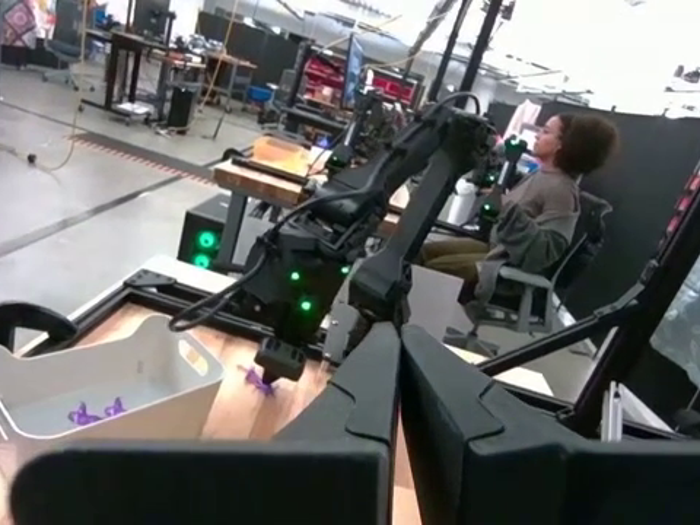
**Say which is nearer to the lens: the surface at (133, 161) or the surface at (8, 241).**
The surface at (8, 241)

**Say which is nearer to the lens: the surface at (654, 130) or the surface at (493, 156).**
The surface at (493, 156)

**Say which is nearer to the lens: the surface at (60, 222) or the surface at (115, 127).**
The surface at (60, 222)

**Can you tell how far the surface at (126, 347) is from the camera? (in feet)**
1.8 ft

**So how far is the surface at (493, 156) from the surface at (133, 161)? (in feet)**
14.7 ft

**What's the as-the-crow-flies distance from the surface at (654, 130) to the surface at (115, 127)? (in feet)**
17.0 ft

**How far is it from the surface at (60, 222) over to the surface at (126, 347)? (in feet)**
9.3 ft

